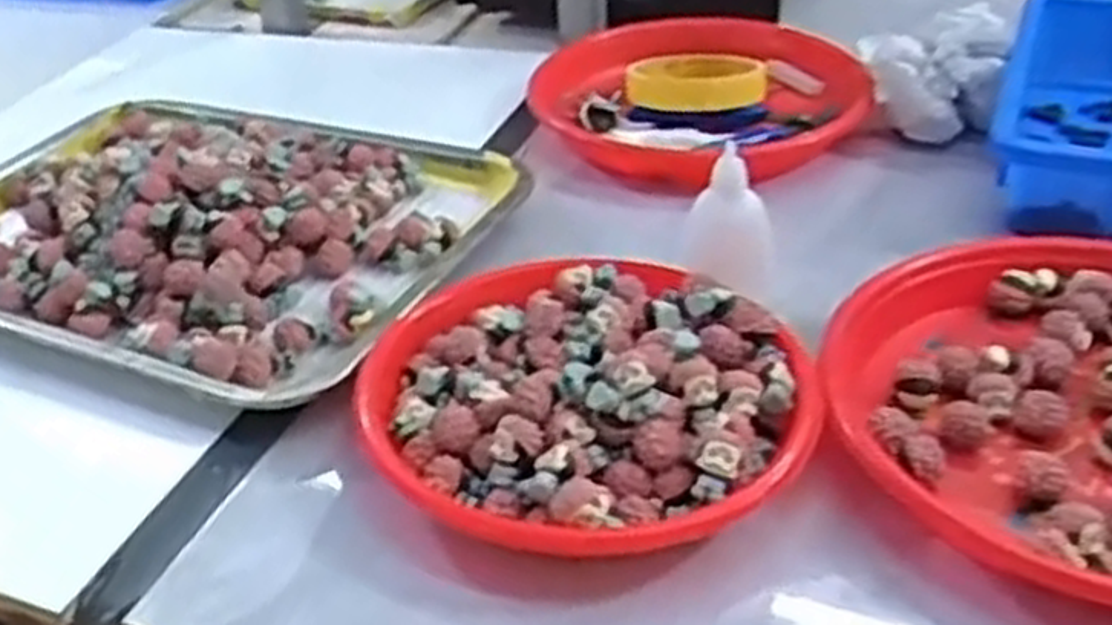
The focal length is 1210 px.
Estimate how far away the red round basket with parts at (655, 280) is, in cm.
53.3
